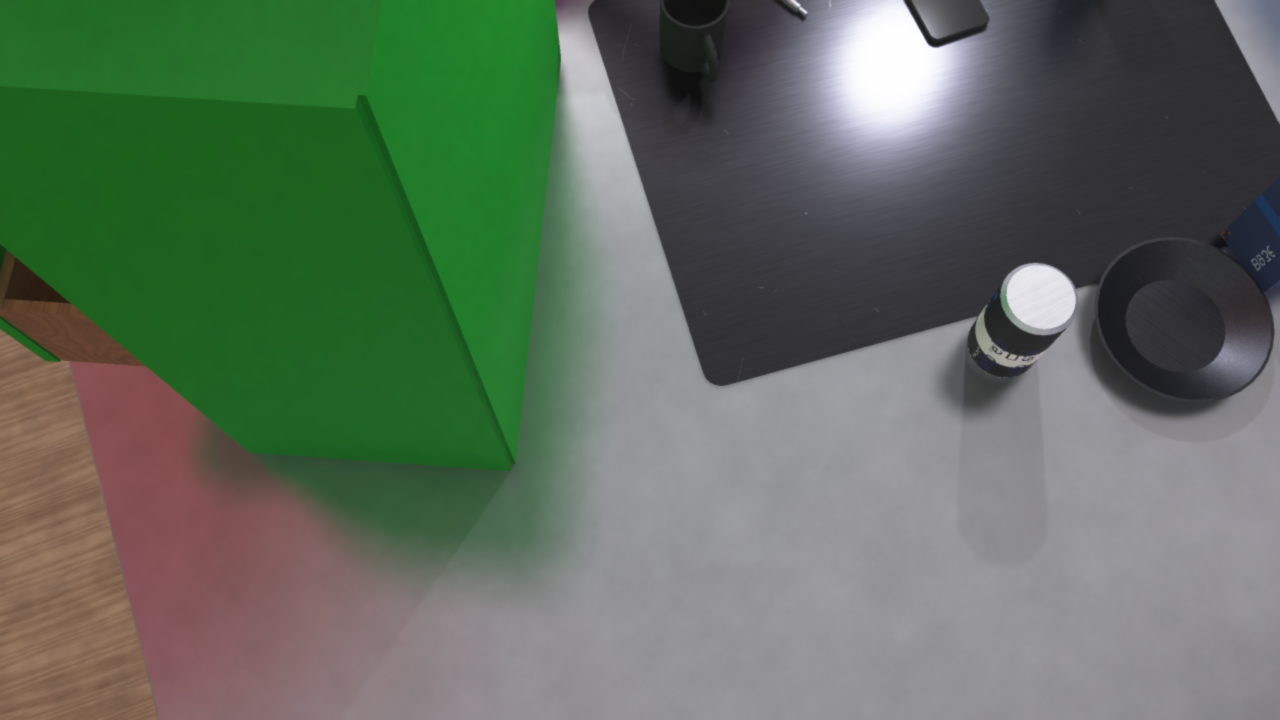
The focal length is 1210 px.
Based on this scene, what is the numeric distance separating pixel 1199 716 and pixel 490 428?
0.648m

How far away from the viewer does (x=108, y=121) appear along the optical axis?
541 millimetres

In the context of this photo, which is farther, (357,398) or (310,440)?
(310,440)

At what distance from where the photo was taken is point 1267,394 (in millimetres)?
1127

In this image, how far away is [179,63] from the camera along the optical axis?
52.2cm

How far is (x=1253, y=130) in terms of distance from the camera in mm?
1216

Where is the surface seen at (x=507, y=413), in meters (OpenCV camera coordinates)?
(-0.112, 0.045, 1.030)

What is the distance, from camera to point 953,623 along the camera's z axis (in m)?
1.059

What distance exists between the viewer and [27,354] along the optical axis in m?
2.063

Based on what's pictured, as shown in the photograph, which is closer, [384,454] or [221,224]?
[221,224]

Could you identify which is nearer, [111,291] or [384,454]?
[111,291]

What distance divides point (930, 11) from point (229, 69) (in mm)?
906

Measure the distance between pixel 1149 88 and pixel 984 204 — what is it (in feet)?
0.727

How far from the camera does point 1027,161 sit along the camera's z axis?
3.956 ft

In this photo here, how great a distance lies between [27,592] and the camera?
1.930 metres

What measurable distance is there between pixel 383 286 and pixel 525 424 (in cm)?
43.3

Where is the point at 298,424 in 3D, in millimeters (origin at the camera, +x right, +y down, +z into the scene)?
(-283, 53, 1007)
